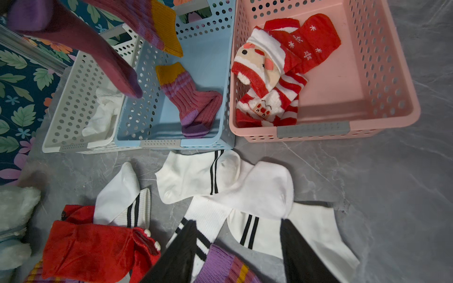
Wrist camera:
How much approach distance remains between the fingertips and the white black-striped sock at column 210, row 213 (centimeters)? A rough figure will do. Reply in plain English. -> The along-axis distance from the fingertips to the white black-striped sock at column 210, row 213 works out to 13 centimeters.
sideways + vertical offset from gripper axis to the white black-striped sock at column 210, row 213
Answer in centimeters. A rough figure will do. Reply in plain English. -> The in-plane displacement from the gripper axis to the white black-striped sock at column 210, row 213 amounts to 4 centimeters to the left and 15 centimeters down.
